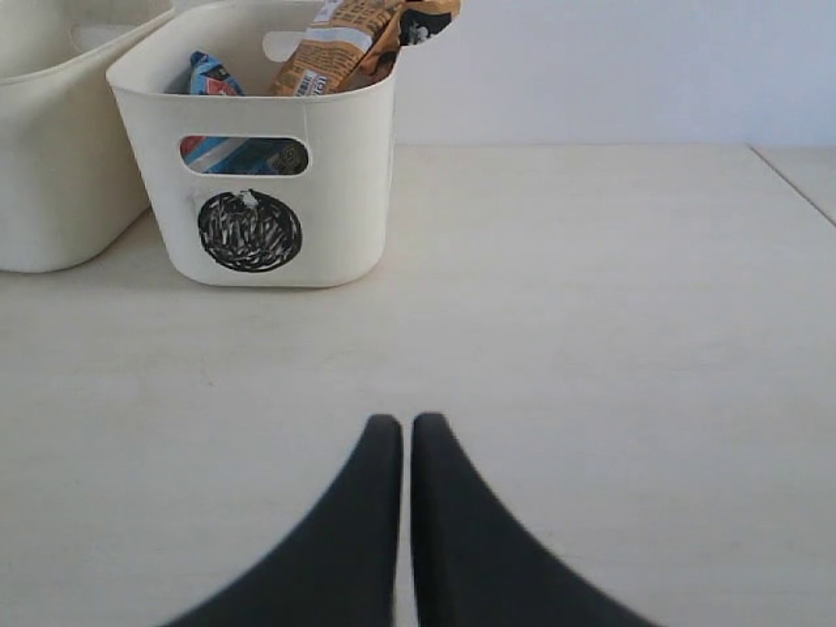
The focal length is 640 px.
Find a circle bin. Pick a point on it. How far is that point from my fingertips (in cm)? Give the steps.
Where the fingertips would meet: pixel (413, 456), depth ≈ 12.0 cm
Circle bin: pixel (308, 229), depth ≈ 42.5 cm
Forward = object depth - fingertip depth = 42.5 - 12.0 = 30.5 cm
Right of the fingertips ≈ -7.1 cm
Down from the fingertips ≈ -6.9 cm
Total distance = sqrt(forward^2 + right^2 + down^2) = sqrt(30.5^2 + (-7.1)^2 + (-6.9)^2) = 32.1 cm
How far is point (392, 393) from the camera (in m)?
0.38
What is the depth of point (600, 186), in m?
0.60
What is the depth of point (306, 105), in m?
0.37
